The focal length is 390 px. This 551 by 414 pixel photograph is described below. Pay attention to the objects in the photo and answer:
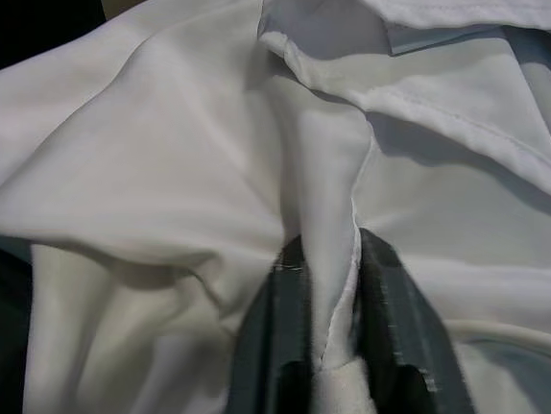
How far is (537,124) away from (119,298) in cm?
12.8

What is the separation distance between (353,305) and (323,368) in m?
0.014

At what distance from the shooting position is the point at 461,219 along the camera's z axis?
0.369 feet

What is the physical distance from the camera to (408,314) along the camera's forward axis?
0.072m

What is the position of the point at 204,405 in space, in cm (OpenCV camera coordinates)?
(-1.7, 4.7, 9.4)

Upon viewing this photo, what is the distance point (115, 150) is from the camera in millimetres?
104

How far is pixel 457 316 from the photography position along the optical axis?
0.099 meters

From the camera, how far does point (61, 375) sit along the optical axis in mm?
85

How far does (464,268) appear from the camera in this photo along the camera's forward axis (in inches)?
4.19

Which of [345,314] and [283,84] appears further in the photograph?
[283,84]

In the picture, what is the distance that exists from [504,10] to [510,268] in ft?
0.256

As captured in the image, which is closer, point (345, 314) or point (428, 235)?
point (345, 314)

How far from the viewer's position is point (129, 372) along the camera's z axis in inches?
3.74

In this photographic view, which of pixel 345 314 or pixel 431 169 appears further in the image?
pixel 431 169

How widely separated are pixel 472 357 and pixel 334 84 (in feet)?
0.268

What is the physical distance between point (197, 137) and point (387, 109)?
56mm

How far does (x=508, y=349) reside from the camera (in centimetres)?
9.8

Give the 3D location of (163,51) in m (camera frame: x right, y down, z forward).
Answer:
(-0.037, -0.051, 0.129)

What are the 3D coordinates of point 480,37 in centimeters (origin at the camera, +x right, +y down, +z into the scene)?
(6.5, -5.4, 12.1)

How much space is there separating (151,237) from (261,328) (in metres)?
0.038

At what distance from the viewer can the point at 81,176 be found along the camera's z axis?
9.6cm
